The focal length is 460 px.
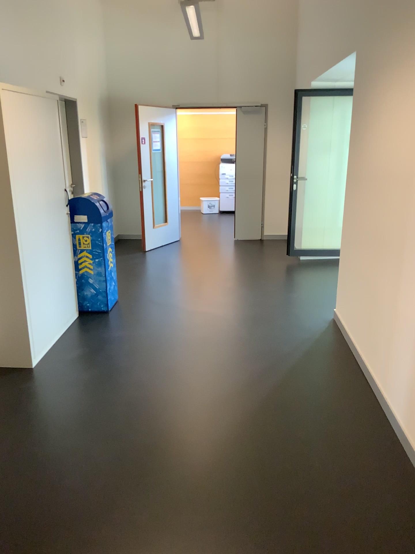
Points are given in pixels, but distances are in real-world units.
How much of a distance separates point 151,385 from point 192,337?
2.61 feet

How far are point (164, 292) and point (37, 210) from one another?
188cm

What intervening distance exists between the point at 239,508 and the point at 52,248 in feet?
8.05

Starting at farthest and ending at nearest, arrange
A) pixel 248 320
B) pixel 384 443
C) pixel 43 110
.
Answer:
pixel 248 320
pixel 43 110
pixel 384 443

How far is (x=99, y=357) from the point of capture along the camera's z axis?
3.43m

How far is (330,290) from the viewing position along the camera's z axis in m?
4.85

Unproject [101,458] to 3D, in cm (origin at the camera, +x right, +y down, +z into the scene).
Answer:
(-54, 93, 233)

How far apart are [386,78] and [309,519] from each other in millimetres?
2404

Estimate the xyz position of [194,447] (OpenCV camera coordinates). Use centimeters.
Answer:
(-7, 90, 241)

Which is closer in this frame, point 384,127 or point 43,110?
point 384,127

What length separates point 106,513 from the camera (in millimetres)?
1996

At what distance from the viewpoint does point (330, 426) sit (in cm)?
258

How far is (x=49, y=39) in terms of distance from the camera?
4.63 m

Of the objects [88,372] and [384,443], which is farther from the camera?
[88,372]

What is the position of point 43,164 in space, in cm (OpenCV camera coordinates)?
(-122, -82, 340)

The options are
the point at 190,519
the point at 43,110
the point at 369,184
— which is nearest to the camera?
the point at 190,519

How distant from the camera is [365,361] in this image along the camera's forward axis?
303 centimetres

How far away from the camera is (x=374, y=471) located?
7.32 ft

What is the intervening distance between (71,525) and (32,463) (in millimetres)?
501

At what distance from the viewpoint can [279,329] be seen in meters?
3.89

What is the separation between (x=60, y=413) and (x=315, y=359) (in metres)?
1.79

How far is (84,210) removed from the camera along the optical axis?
4.07 m

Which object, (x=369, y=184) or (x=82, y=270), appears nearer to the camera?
(x=369, y=184)
